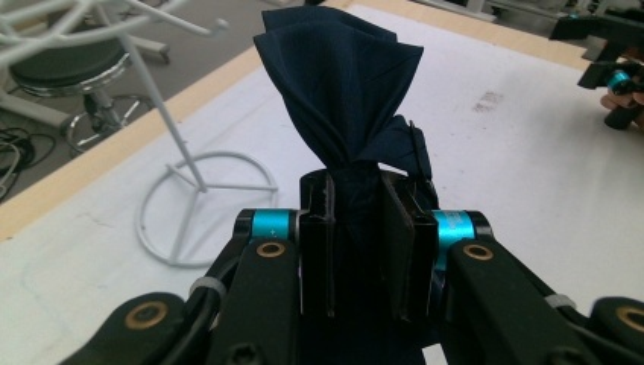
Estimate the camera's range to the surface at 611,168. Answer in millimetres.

349 mm

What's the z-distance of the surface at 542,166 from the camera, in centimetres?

35.1 cm

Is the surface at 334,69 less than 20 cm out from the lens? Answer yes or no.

yes

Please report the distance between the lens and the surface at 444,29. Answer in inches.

21.0 in

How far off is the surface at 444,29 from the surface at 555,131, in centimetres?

25.3 cm

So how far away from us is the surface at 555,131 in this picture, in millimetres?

385 mm

